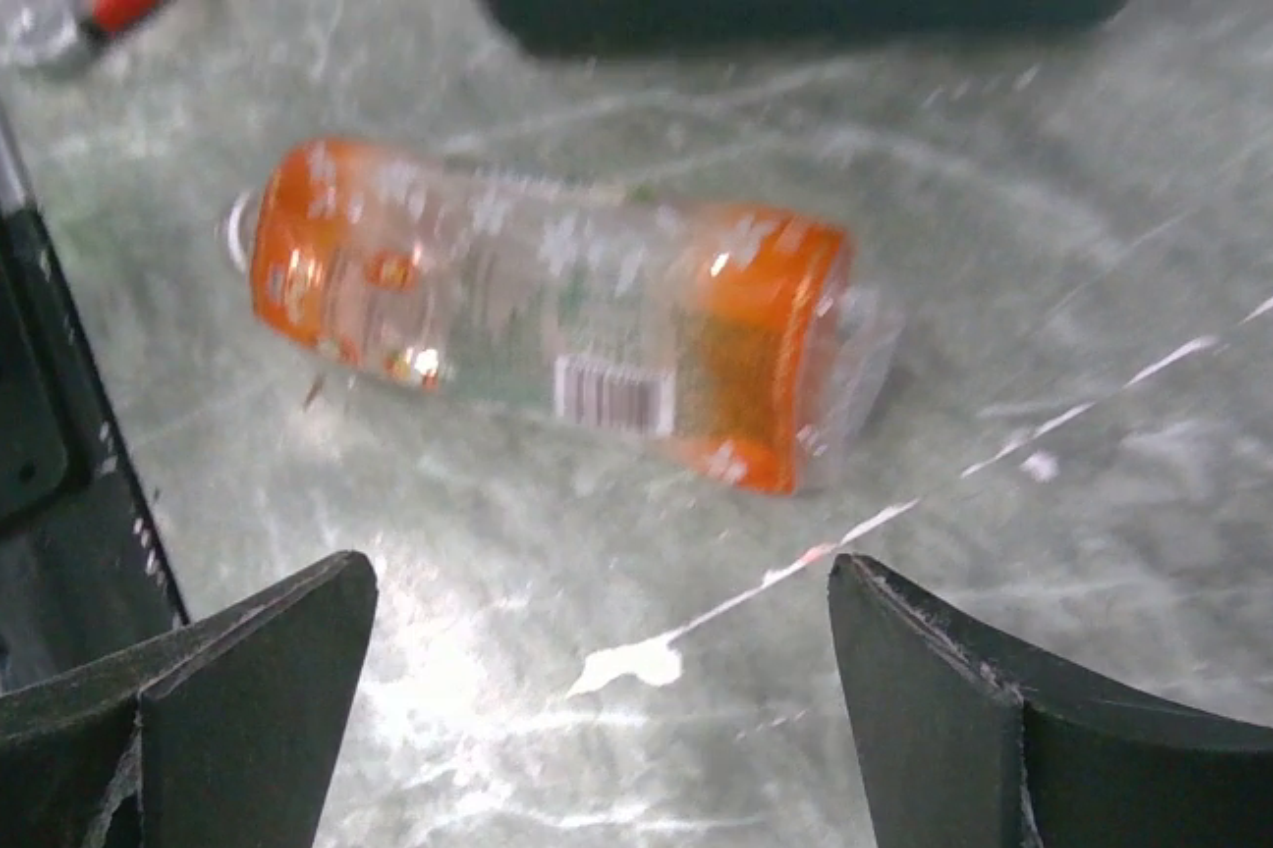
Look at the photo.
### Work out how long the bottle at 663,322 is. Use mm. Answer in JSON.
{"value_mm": 186}

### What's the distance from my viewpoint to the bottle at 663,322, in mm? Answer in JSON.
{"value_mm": 219}

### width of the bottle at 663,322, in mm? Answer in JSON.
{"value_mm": 65}

